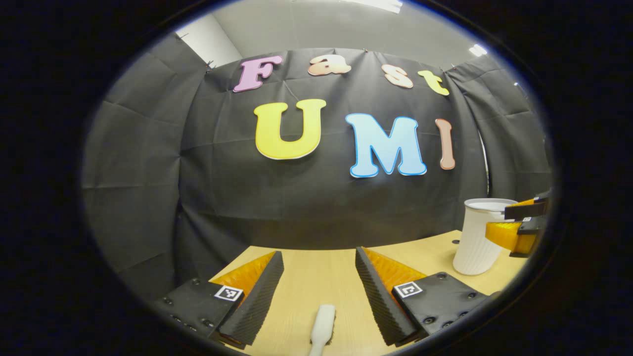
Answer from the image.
- What's the range from the camera to the light wooden counter at (306, 277) (mm)? Just the number.
= 440
- Has point (273, 238) got more than 400 mm of space between it and the camera?
= Yes.
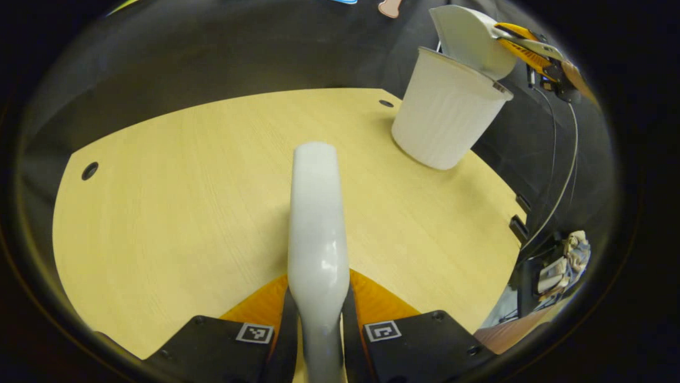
- What's the range from the camera to the pale wooden table at (179, 204) (mm)? Just the number.
= 223
- Has the white ribbed garbage bin at (445, 117) got more than 300 mm of space between it and the camera?
= Yes.
